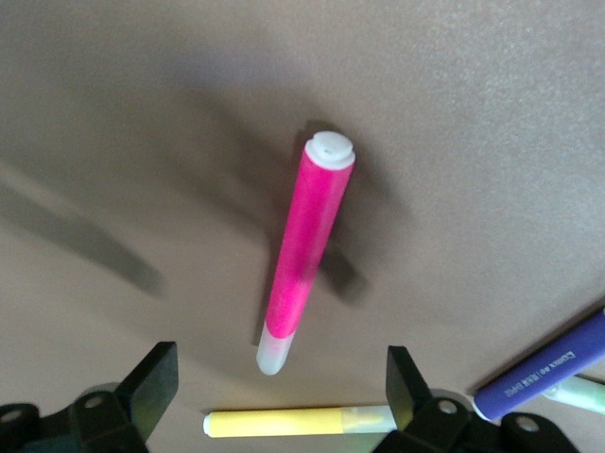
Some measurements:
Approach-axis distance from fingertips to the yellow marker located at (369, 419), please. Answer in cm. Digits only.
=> 6.2
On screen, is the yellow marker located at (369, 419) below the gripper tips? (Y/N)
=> Y
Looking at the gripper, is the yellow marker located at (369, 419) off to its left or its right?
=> right
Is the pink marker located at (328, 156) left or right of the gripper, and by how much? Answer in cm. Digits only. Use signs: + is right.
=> +1.7
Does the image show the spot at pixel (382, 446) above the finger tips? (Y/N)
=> N
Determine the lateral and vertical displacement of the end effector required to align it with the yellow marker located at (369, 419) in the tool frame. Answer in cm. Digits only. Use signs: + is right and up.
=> (+5.1, -6.3)
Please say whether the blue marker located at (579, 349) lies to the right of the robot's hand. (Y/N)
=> Y
